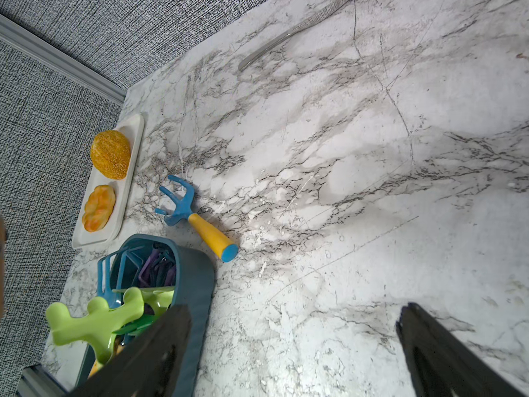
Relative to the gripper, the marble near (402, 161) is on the right.
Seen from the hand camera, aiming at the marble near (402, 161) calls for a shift up.
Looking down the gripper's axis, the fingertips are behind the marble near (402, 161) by 158 mm.
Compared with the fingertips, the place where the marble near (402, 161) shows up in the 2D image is higher.
